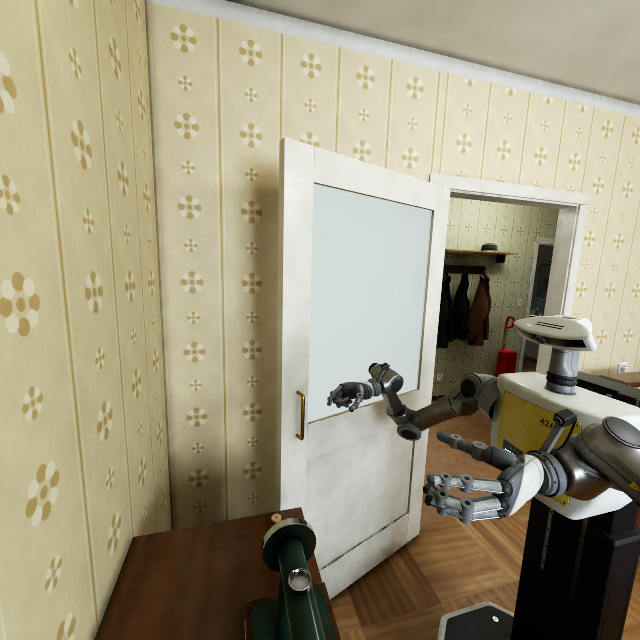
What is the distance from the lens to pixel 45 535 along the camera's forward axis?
52.4 cm

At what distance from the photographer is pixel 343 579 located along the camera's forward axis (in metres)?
1.518

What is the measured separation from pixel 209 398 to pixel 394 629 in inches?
52.46

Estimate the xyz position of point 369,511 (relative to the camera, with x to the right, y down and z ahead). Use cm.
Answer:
(25.4, 98.4, 157.9)

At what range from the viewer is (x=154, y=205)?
1274 mm

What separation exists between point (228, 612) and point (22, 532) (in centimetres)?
52.9

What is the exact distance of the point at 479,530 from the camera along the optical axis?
192.8cm

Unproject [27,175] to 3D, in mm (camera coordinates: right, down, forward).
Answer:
(-467, -230, 490)

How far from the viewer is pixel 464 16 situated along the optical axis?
4.207 ft

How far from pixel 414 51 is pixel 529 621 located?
2.351 meters

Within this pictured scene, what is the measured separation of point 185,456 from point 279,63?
183.2cm

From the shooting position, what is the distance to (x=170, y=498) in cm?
149.5

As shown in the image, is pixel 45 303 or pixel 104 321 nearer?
pixel 45 303

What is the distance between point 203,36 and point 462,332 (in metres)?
3.565

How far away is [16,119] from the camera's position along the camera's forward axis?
0.467 m

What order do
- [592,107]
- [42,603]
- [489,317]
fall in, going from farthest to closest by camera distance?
[489,317] > [592,107] > [42,603]

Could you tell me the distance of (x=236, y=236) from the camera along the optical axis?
138.6 cm

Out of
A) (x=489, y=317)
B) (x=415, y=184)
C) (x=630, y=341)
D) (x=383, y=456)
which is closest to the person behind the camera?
(x=415, y=184)

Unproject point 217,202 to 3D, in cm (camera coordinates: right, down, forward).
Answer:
(-44.8, -51.4, 134.3)

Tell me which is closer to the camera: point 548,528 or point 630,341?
point 548,528

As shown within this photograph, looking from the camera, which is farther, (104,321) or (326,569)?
(326,569)

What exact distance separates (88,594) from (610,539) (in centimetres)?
127.3

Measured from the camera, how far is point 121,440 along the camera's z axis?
2.871 feet
